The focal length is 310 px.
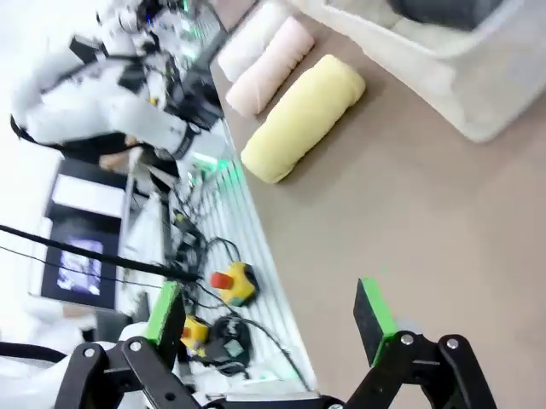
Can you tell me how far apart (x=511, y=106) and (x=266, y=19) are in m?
0.555

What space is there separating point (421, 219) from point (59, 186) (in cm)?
128.7

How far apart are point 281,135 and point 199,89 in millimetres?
1811

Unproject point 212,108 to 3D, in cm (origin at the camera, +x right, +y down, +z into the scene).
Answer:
(-46.9, -78.6, 226.4)

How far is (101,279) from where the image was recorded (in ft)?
3.401

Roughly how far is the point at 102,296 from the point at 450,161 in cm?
116.9

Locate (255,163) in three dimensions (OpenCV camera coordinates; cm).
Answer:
(-2.7, -7.1, 45.8)

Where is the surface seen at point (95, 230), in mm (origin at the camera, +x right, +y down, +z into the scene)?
(-704, 79, 1077)

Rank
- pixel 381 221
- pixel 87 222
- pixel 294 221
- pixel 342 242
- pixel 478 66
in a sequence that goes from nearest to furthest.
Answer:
pixel 478 66 < pixel 381 221 < pixel 342 242 < pixel 294 221 < pixel 87 222

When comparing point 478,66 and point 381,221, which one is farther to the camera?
point 381,221

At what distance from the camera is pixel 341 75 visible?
380mm

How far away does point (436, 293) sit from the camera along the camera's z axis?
271 mm

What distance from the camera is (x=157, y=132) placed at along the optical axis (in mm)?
865

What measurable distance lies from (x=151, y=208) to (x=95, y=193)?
269 mm

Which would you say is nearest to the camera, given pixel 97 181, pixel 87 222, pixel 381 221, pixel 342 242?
pixel 381 221

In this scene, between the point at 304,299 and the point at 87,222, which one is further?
the point at 87,222

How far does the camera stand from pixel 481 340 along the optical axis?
0.721ft

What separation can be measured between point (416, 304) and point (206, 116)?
221.9 cm

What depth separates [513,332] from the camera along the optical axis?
0.199 meters

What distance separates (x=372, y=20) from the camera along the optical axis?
15.61 inches

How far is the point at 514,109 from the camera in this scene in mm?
239

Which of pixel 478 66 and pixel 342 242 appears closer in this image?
pixel 478 66

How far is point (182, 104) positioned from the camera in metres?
2.026
